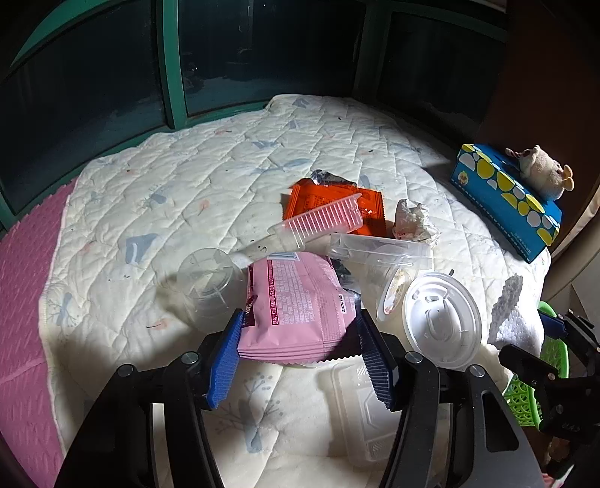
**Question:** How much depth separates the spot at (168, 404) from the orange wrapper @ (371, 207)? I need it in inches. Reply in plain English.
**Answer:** Estimated 8.4 inches.

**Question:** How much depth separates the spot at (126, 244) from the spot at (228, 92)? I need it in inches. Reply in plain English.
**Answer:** Estimated 9.8 inches.

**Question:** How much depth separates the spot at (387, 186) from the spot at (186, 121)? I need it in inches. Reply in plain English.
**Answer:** Estimated 5.5 inches.

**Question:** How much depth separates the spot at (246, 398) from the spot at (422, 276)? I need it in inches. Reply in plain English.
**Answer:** Estimated 2.2 inches.

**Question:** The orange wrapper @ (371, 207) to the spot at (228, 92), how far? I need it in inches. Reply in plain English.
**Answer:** That's roughly 19.7 inches.

